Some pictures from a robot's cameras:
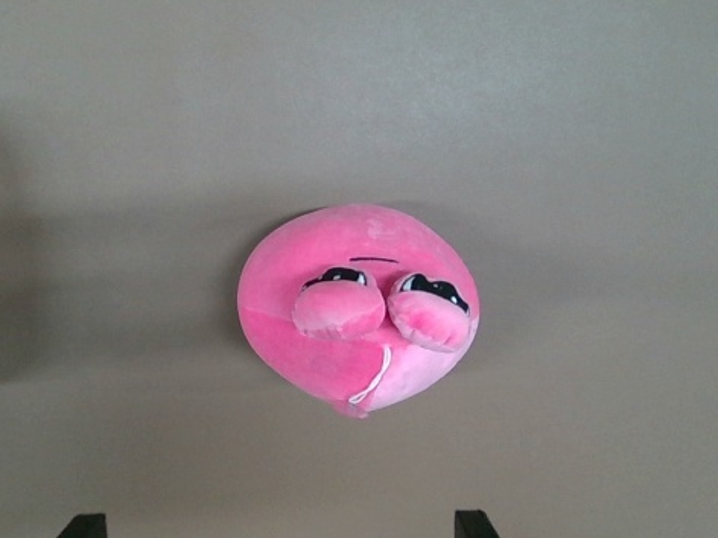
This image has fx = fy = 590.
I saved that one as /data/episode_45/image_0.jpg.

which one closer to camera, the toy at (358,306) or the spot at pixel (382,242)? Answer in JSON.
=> {"estimate": "toy at (358,306)"}
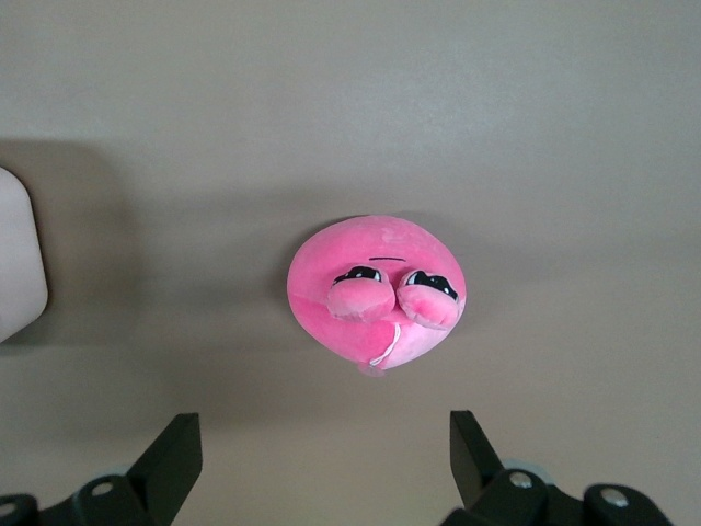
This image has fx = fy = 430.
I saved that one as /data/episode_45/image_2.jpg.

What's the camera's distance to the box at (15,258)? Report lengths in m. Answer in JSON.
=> {"estimate_m": 0.442}
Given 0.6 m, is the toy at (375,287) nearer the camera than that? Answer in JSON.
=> {"estimate": true}
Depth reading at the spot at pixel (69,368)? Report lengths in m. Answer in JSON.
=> {"estimate_m": 0.547}
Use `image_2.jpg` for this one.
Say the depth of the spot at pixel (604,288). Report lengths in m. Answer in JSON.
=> {"estimate_m": 0.518}
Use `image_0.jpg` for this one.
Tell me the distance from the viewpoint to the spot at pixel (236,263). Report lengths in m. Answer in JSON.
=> {"estimate_m": 0.517}
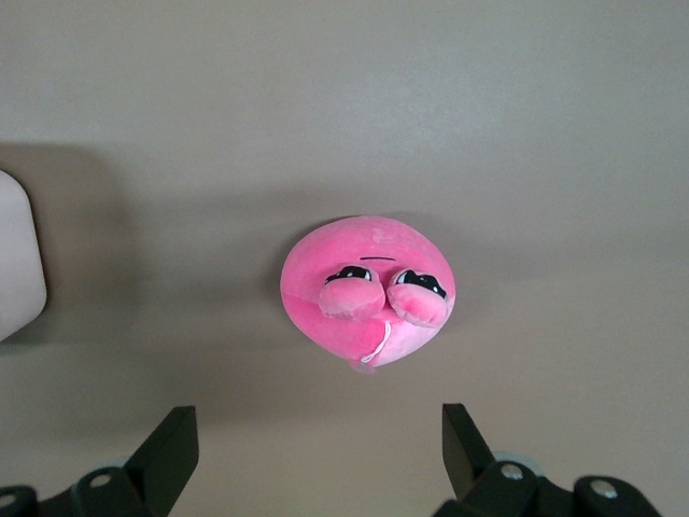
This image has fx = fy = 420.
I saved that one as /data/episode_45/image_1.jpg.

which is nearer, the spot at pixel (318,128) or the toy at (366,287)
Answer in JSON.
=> {"estimate": "toy at (366,287)"}
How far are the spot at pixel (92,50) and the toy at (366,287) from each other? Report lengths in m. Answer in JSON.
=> {"estimate_m": 0.407}
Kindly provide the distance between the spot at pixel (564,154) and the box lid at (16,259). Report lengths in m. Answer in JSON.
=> {"estimate_m": 0.621}
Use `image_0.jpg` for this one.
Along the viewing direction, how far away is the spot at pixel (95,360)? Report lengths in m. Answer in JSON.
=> {"estimate_m": 0.528}
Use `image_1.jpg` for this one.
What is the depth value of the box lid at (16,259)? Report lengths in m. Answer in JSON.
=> {"estimate_m": 0.445}
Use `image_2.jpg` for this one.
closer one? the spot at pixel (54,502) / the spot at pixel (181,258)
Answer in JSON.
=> {"estimate": "spot at pixel (181,258)"}
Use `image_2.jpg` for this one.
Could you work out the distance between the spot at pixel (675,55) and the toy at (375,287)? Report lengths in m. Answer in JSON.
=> {"estimate_m": 0.424}
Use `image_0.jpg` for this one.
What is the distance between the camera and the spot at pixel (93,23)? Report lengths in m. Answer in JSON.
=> {"estimate_m": 0.467}
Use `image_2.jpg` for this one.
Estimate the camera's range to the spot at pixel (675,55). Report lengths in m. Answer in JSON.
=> {"estimate_m": 0.449}
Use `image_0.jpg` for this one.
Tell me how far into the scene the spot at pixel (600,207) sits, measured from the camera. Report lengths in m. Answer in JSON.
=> {"estimate_m": 0.524}
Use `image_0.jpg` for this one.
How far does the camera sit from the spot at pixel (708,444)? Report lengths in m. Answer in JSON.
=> {"estimate_m": 0.582}
